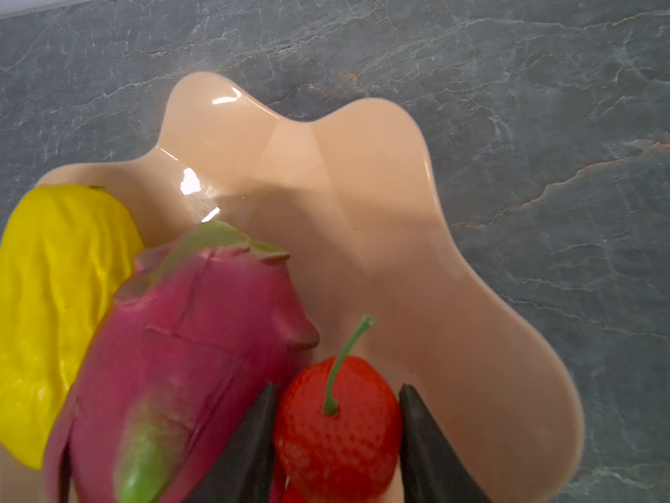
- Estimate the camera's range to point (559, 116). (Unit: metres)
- Approximately 0.150m.
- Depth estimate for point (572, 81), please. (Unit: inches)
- Point (572, 81) sits about 6.0in away.
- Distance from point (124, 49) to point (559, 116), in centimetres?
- That's roughly 35.1cm.
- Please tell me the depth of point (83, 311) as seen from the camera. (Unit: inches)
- The camera is 4.6in from point (83, 311).
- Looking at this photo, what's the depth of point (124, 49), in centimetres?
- Looks like 25.5cm.
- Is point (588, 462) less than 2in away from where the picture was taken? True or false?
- False.
